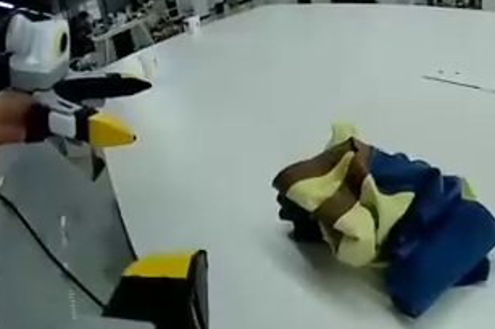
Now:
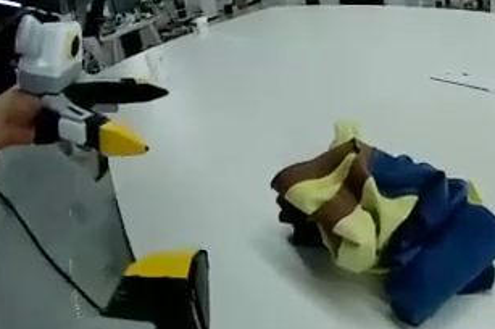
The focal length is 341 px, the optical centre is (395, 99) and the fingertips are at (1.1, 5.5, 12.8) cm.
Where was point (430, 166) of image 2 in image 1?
[425, 163]
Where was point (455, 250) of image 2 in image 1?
[451, 244]
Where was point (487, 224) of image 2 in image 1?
[481, 219]
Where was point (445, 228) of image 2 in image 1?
[441, 223]
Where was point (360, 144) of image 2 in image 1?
[358, 143]
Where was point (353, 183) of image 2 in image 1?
[353, 180]
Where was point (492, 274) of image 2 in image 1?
[487, 267]
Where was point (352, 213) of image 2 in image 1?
[351, 210]
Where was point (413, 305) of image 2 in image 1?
[412, 297]
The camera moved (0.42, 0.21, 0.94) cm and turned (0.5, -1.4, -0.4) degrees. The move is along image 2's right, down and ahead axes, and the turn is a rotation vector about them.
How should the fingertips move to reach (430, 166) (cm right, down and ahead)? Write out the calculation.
Match in image 1: (425, 163)
Lens distortion: small
Corrected for the turn = (425, 163) rotated by (-0.5, 1.4, 0.4) degrees = (433, 166)
Shift in x = 433 − 430 = 3 px, too small to triangulate
Depth by eye ≈ 28.5 cm
Right of the camera = (x − centre x) × depth ÷ focal length = (430 − 395) × 28.5 ÷ 341 = 2.9 cm
Down from the camera = (y − centre y) × depth ÷ focal length = (166 − 99) × 28.5 ÷ 341 = 5.6 cm
Offset = (right, down, depth) − fingertips = (2.9, 5.6, 28.5) − (1.1, 5.5, 12.8) = (1.8, 0.1, 15.7) cm
Is that point where the fingertips would close? no
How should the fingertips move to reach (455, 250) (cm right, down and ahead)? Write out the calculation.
Match in image 1: (451, 244)
Lens distortion: too large to triangulate
Depth by eye ≈ 23.8 cm
Right of the camera ≈ 4.5 cm
Down from the camera ≈ 11.4 cm
Offset = (right, down, depth) − fingertips = (4.5, 11.4, 23.8) − (1.1, 5.5, 12.8) = (3.4, 5.9, 11.0) cm
Is that point where the fingertips would close? no
